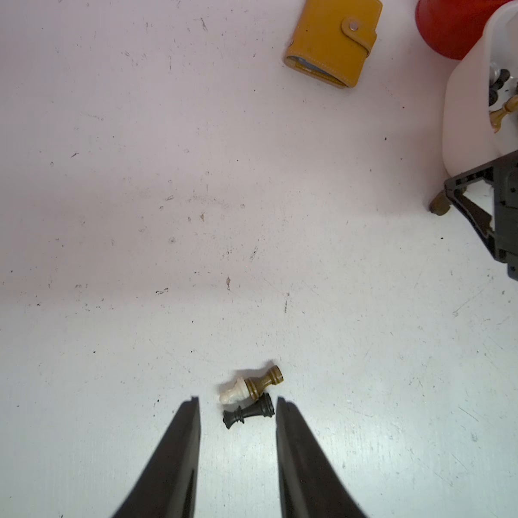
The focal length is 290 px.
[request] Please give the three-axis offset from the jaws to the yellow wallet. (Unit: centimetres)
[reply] Should be 10.0 centimeters to the right, 13.7 centimeters up and 29.3 centimeters forward.
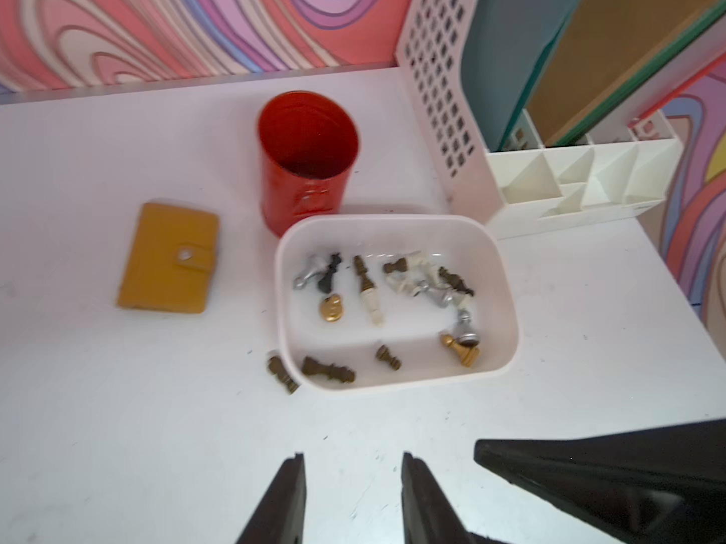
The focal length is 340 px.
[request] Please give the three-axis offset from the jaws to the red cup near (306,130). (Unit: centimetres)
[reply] Should be 4.5 centimeters to the left, 6.6 centimeters up and 32.1 centimeters forward.
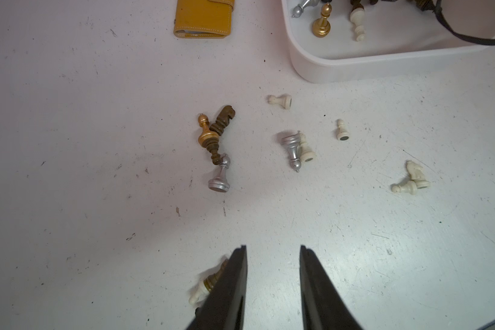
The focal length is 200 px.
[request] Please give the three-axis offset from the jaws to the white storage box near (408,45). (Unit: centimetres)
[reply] Should be 19.2 centimeters to the right, 7.8 centimeters up and 25.1 centimeters forward.
